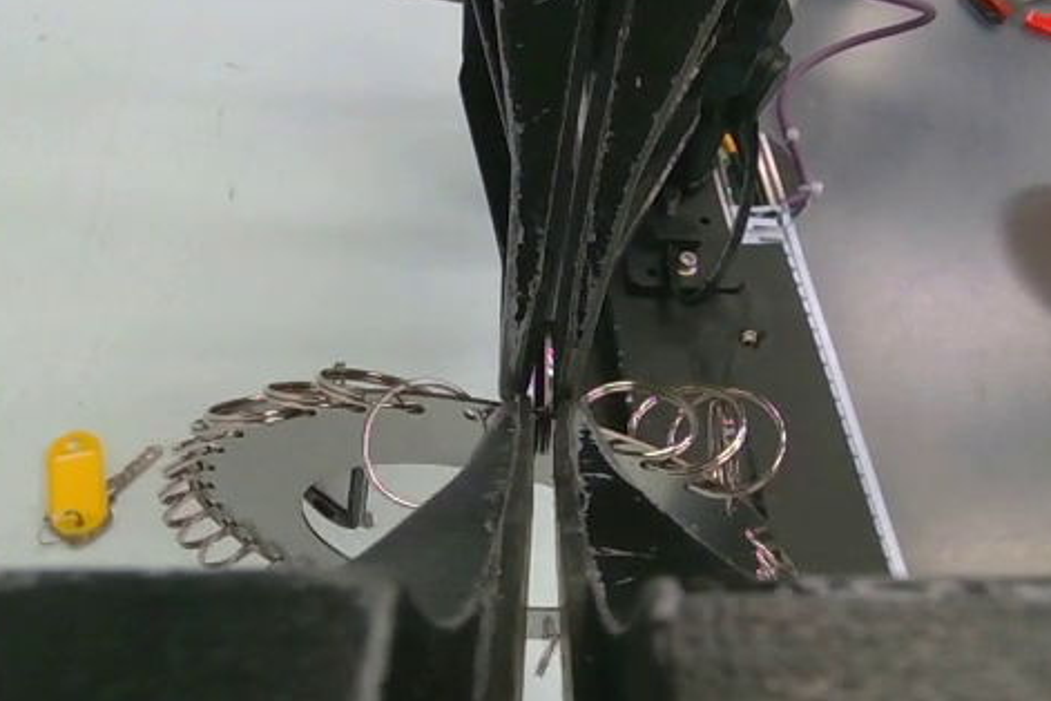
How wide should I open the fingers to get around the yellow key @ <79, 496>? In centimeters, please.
2.5 cm

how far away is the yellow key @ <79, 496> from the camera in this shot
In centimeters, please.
36.8 cm

